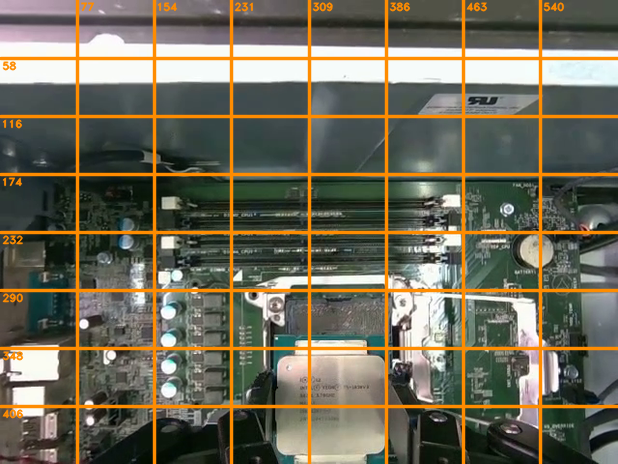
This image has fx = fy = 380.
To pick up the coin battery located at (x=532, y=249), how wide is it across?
Roughly 0.024 m
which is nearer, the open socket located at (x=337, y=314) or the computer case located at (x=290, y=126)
The computer case
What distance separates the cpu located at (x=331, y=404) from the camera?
Roughly 0.149 m
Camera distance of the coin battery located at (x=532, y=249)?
Roughly 0.215 m
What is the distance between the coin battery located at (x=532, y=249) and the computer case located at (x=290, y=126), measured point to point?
Roughly 0.164 m
